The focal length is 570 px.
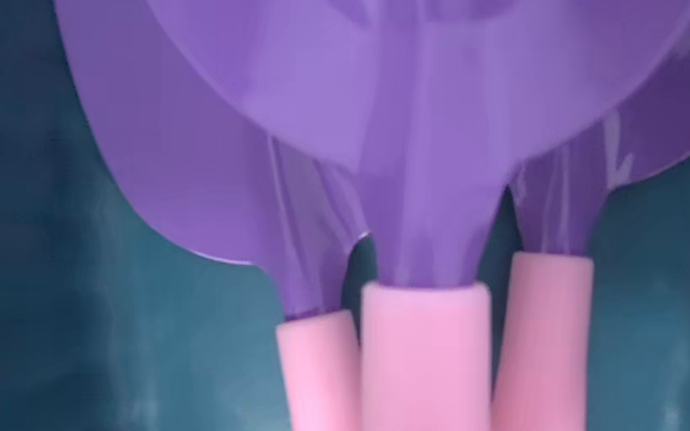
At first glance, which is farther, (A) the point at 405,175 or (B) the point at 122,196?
(B) the point at 122,196

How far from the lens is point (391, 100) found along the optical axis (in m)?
0.074

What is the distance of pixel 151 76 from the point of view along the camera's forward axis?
4.47 inches

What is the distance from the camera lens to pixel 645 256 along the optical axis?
125 millimetres

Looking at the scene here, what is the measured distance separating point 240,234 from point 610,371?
90mm

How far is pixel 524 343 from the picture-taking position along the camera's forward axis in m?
0.110

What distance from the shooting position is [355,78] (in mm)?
76

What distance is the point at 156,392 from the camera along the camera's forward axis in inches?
5.16

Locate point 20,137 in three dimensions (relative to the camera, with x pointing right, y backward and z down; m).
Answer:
(-0.055, -0.107, -0.011)

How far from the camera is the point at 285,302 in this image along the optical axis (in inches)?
4.52

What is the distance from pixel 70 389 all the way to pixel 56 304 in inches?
0.65

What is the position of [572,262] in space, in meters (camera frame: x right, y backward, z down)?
(0.046, -0.110, 0.009)

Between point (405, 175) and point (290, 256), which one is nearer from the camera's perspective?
point (405, 175)

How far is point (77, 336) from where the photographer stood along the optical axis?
0.387ft

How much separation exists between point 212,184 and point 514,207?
6.1cm

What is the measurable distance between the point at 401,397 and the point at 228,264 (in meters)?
0.069

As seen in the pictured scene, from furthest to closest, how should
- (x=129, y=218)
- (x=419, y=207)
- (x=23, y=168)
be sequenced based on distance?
1. (x=129, y=218)
2. (x=23, y=168)
3. (x=419, y=207)
